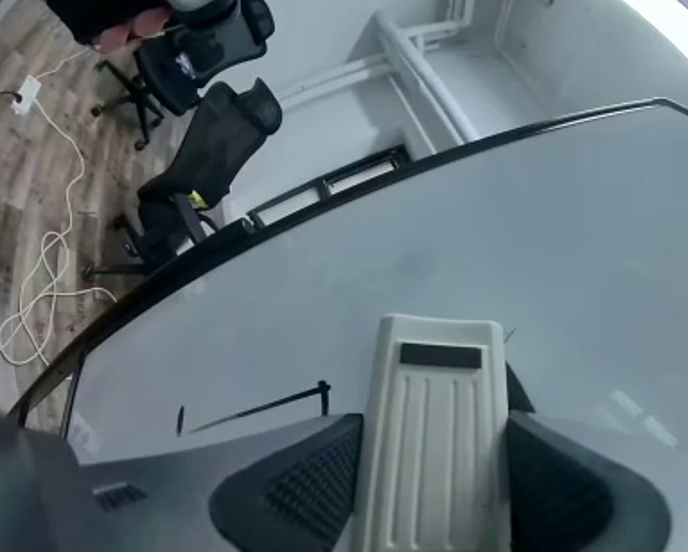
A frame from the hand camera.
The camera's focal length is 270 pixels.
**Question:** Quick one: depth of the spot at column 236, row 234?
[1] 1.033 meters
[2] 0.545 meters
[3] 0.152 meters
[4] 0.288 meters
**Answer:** 4

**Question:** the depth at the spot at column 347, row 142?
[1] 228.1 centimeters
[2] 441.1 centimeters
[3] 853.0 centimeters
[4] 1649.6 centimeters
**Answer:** 1

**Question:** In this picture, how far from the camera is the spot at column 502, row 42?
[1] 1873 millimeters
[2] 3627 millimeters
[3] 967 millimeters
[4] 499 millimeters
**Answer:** 1

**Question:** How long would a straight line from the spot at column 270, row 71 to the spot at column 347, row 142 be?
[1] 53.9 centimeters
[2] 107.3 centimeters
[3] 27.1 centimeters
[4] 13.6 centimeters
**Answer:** 2

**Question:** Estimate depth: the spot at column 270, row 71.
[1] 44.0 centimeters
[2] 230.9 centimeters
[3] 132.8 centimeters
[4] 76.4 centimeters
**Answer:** 2

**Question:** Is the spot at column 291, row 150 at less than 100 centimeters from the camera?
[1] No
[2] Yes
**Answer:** 1

